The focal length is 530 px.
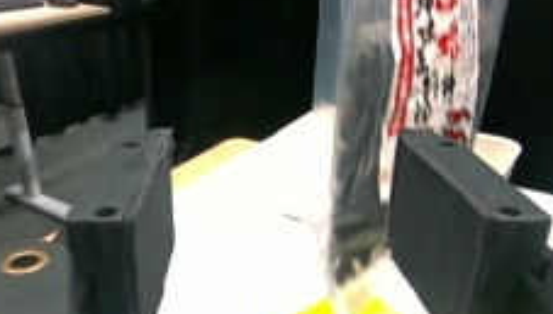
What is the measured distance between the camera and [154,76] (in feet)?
5.227

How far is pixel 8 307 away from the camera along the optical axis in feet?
0.205

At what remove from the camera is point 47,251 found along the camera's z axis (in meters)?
0.074

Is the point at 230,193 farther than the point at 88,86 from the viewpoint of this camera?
No

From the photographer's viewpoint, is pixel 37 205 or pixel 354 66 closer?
pixel 354 66

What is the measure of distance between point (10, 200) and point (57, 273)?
2.184m

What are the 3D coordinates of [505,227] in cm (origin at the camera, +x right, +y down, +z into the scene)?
(3.3, 1.0, 7.8)

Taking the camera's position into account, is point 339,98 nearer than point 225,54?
Yes

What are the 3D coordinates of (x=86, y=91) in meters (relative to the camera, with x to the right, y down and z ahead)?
(-0.984, -0.339, 2.714)

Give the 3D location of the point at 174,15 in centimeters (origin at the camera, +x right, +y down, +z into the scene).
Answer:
(-29.9, -40.8, 155.1)

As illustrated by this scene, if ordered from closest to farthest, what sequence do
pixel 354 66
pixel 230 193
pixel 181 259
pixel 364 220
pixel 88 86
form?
pixel 354 66, pixel 364 220, pixel 181 259, pixel 230 193, pixel 88 86

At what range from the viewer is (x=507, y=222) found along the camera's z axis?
7.8cm

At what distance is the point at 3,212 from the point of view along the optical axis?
190.8 cm

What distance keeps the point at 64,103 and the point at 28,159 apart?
0.774 meters

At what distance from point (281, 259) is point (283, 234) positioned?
4.9 cm

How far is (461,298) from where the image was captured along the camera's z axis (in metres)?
0.084

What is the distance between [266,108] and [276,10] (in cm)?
26.9

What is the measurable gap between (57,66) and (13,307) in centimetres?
271.4

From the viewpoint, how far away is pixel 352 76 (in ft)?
0.801

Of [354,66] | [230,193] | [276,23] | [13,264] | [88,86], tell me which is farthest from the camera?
[88,86]

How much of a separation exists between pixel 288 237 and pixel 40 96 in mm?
2261

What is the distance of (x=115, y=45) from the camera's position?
9.213 feet

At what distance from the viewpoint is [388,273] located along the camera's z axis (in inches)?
12.11
